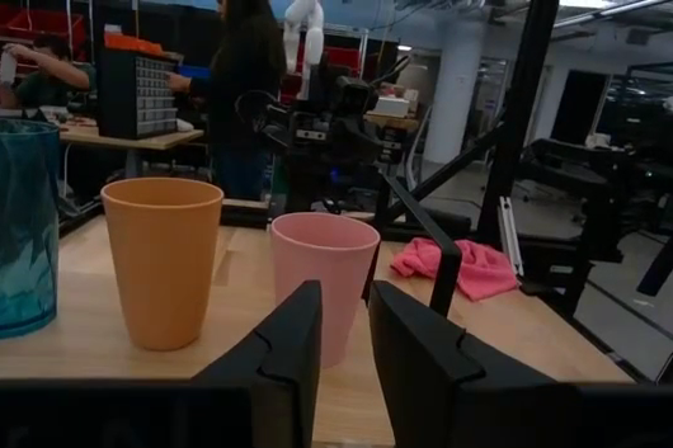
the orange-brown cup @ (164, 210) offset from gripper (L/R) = 0.109 m left.
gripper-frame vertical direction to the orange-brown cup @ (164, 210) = Down.
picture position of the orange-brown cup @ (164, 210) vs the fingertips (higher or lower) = Higher.
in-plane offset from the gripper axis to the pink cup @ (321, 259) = 0.006 m left, 0.057 m down.
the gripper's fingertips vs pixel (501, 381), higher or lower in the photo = Higher.
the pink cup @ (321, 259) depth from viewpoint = 0.278 m.
